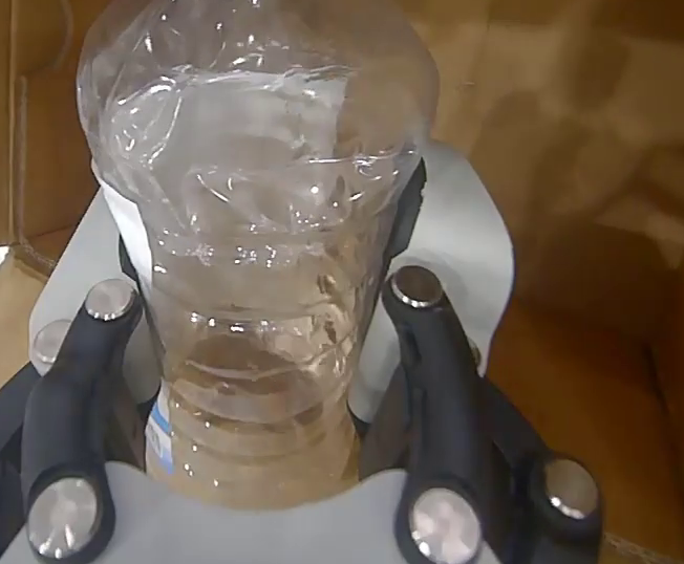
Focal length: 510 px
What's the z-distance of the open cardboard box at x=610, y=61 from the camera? 24.6 cm.
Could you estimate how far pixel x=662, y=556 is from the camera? 16.9 cm.
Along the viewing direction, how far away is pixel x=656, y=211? 26.4 cm.
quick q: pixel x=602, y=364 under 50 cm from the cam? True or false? True.
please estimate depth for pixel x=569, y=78 25.7 cm.
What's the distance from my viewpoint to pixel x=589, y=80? 25.4 cm.
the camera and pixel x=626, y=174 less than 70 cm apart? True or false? True.
